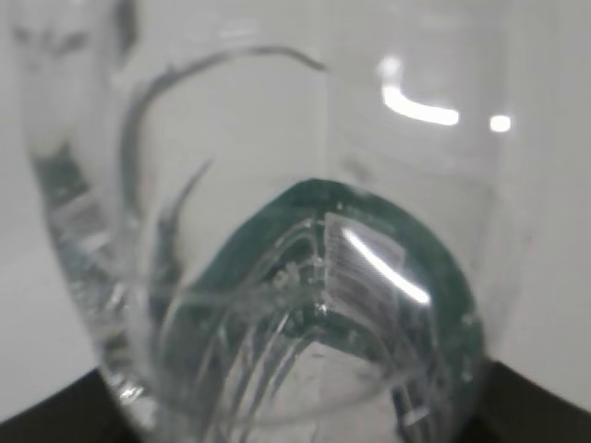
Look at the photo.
Point x=83, y=356 and point x=572, y=267 differ in depth, and the closer of them is point x=572, y=267.
From the lens, point x=560, y=70 is about 32.5 cm away.
The distance separating point x=20, y=340 and point x=83, y=356 is roughly 6.6 cm.
Of point x=3, y=182 and point x=549, y=117, the more distant from the viewpoint is point x=549, y=117.
